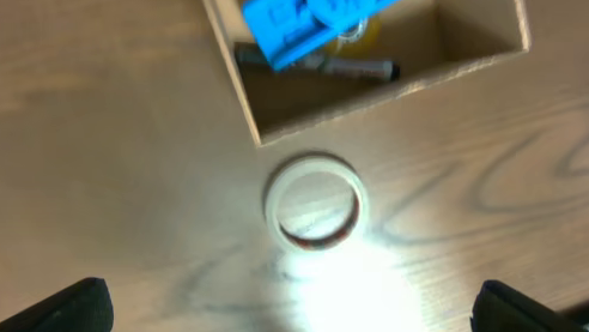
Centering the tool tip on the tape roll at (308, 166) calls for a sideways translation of 17 mm to the right.
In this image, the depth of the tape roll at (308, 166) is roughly 345 mm.
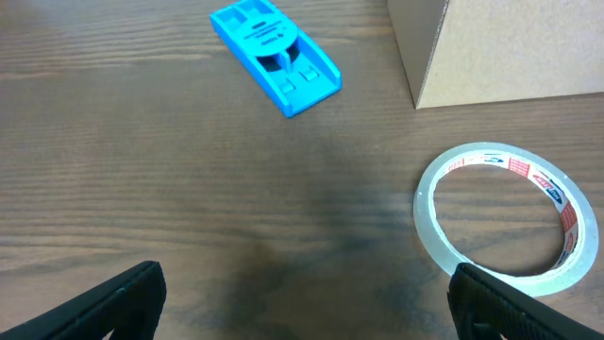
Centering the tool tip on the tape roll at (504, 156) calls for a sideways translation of 127 mm to the right.
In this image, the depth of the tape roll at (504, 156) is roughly 192 mm.
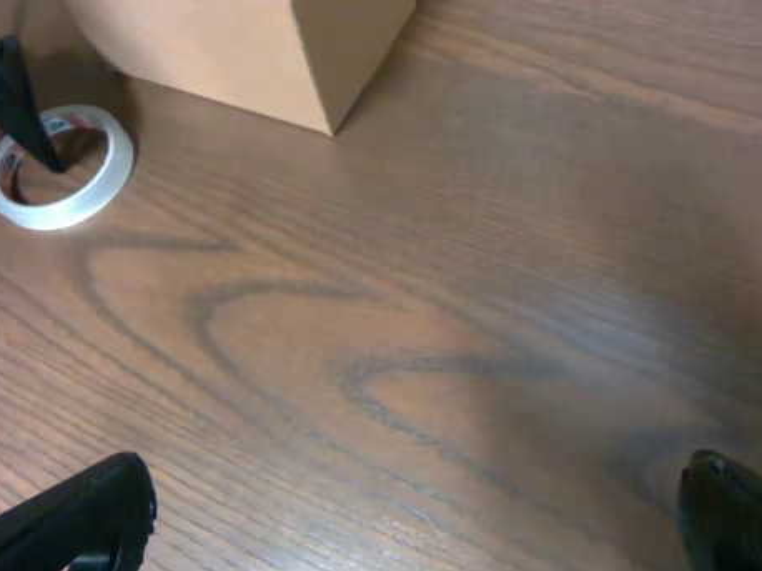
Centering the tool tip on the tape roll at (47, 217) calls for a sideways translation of 226 mm to the left.
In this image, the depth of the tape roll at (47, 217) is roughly 331 mm.
